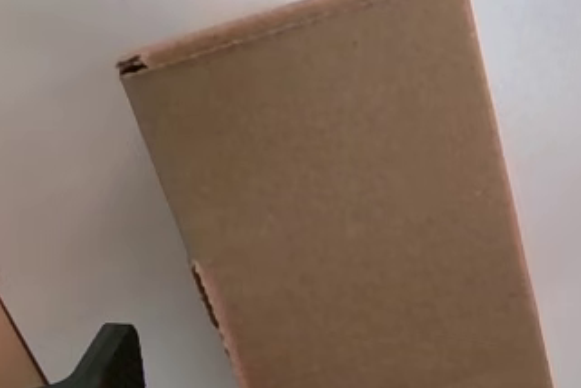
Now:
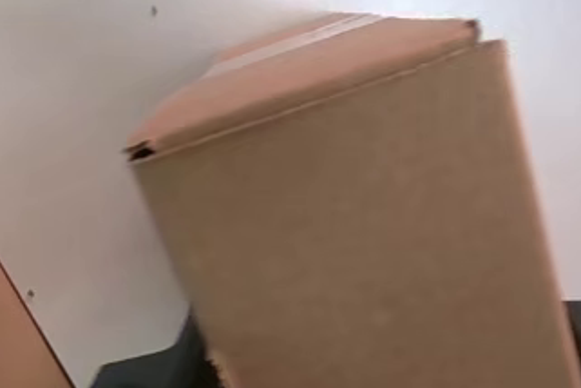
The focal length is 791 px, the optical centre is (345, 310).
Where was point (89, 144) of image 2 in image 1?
[58, 123]
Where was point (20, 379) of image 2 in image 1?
out of view
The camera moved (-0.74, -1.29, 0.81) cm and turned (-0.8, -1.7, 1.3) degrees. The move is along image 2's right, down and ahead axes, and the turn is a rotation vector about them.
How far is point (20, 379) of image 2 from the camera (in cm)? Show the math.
Same point in image 1: out of view, so can't triangulate
Estimated depth ≈ 33.6 cm
